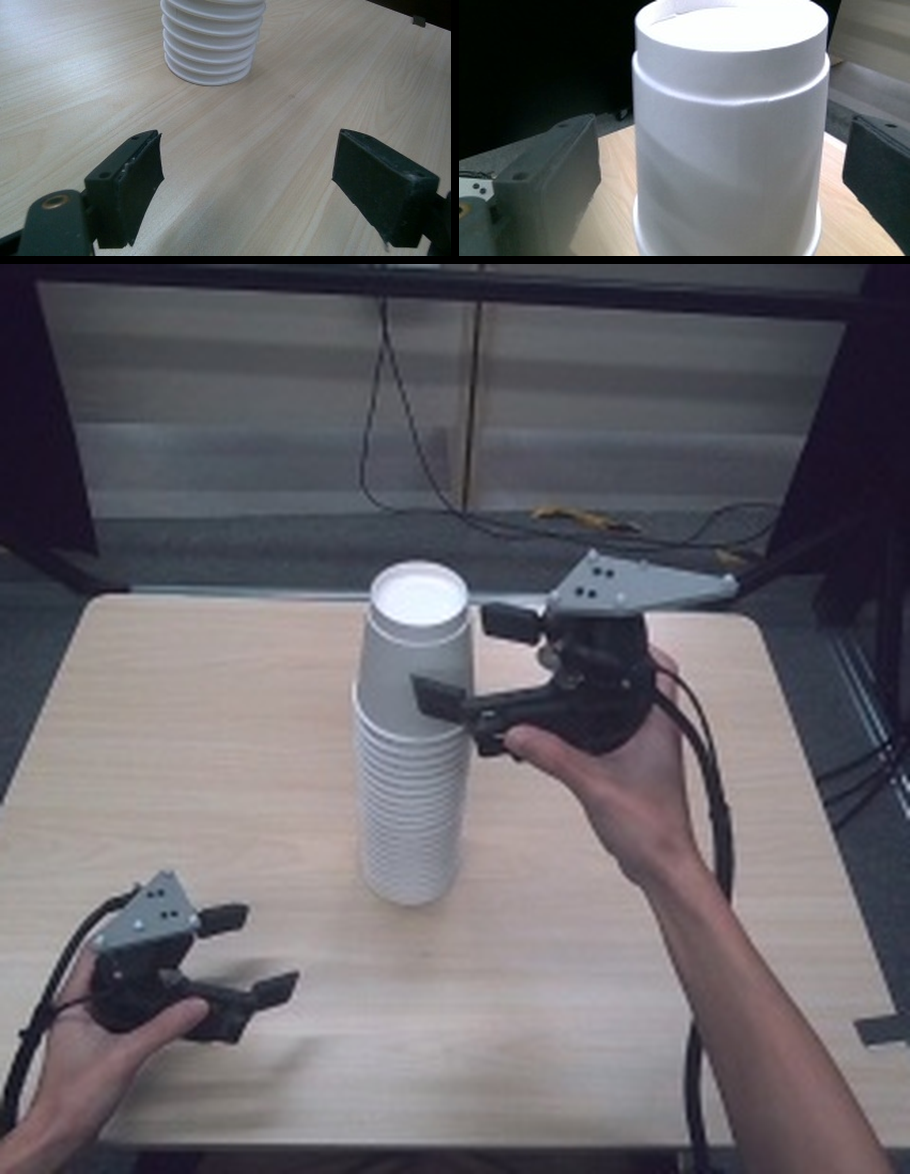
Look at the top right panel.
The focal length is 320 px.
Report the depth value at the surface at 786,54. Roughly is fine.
8 cm

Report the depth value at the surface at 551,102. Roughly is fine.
123 cm

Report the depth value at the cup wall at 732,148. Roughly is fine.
9 cm

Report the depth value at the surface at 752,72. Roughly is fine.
8 cm

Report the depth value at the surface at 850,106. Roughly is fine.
175 cm

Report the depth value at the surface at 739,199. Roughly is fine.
10 cm

